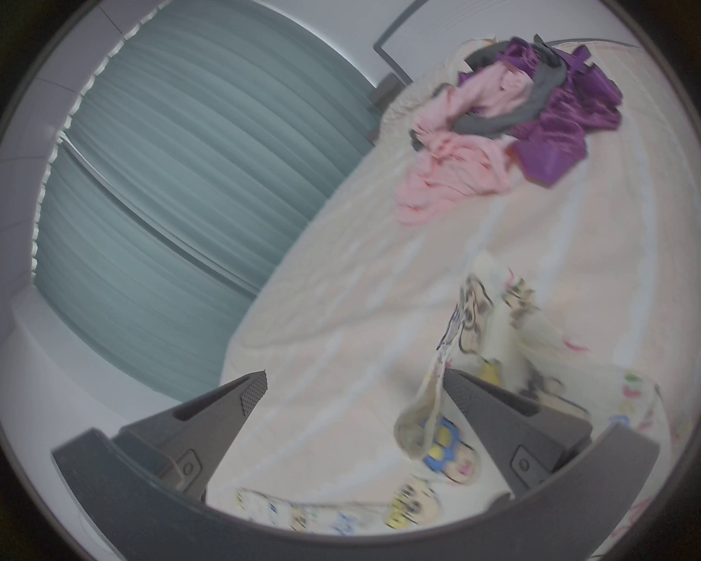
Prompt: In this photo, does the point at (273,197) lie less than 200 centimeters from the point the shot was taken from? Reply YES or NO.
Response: YES

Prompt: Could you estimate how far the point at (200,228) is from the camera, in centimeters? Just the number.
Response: 101

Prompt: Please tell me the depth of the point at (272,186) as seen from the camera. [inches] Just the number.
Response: 43

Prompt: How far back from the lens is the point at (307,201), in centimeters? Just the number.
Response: 120

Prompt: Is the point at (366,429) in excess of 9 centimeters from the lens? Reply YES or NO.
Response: YES

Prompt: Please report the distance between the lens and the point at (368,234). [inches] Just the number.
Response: 14

